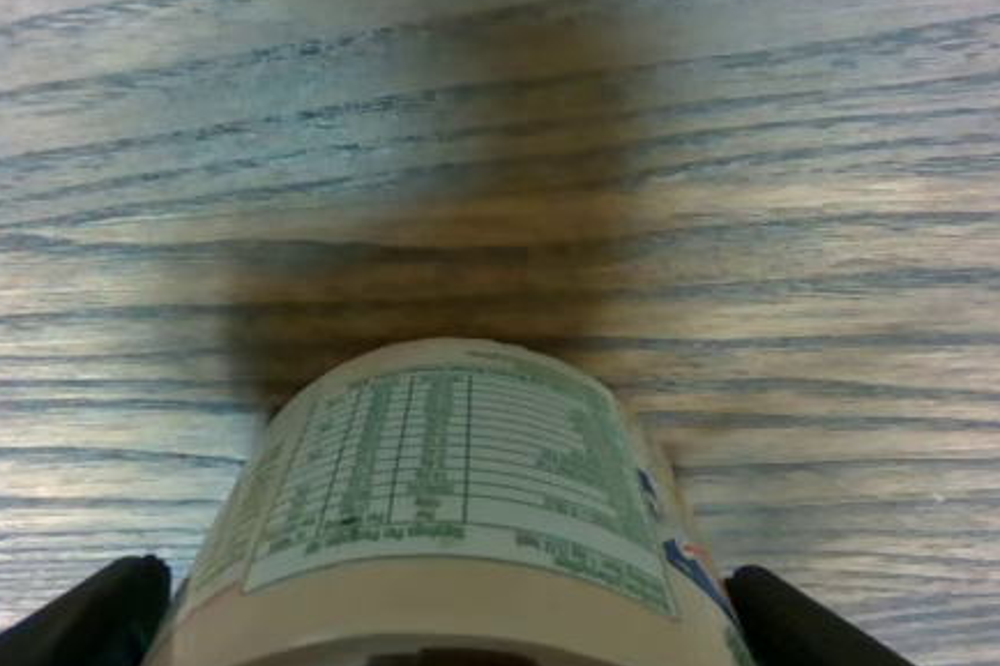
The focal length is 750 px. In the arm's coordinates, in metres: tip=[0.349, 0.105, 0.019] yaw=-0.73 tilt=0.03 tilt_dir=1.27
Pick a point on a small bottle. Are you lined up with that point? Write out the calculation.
Small bottle: at (441, 468)
Where the gripper would land: (449, 485)
Gap right in the image ≈ 0.000 m
Gap up in the image ≈ 0.025 m
Image right, in the arm's axes = (cos(yaw), sin(yaw)) = (cos(-0.73), sin(-0.73)) = (0.745, -0.667)
Image up, in the arm's axes = (-sin(yaw), cos(yaw)) = (0.667, 0.745)
Move = gap right × image right + gap up × image up = 0.000 × (0.745, -0.667) + 0.025 × (0.667, 0.745) = (0.017, 0.019) m
Target = tip + move = (0.349, 0.105) + (0.017, 0.019) = (0.366, 0.124) m
Length of the move = √(0.017² + 0.019²) = 0.025 m
Lined up (within 0.02 m)? 0.025 ≥ 0.02, so no
